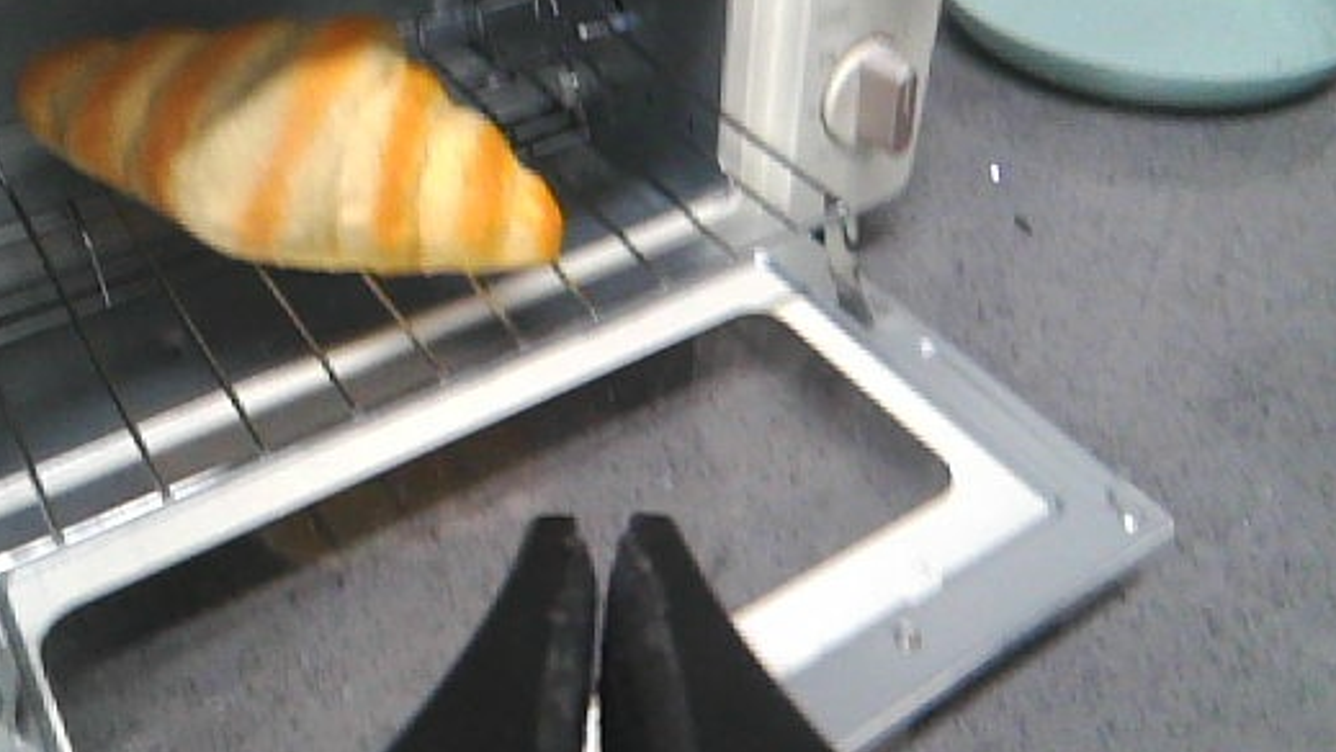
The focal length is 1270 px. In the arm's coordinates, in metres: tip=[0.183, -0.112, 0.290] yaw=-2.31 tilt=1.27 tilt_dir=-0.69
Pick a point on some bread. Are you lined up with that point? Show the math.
Bread: at (302, 145)
Where the gripper would land, going straight down: below the picture
Error right in the picture ≈ -0.084 m
Error up in the picture ≈ 0.201 m
Picture right, in the arm's axes = (cos(yaw), sin(yaw)) = (cos(-2.31), sin(-2.31)) = (-0.674, -0.739)
Picture up, in the arm's axes = (-sin(yaw), cos(yaw)) = (0.739, -0.674)
Move = error right × picture right + error up × picture up = -0.084 × (-0.674, -0.739) + 0.201 × (0.739, -0.674) = (0.205, -0.073) m
Goal = tip + move = (0.183, -0.112) + (0.205, -0.073) = (0.388, -0.185) m
Length of the move = √(0.205² + (-0.073)²) = 0.218 m
Lined up (within 0.02 m)? 0.218 ≥ 0.02, so no
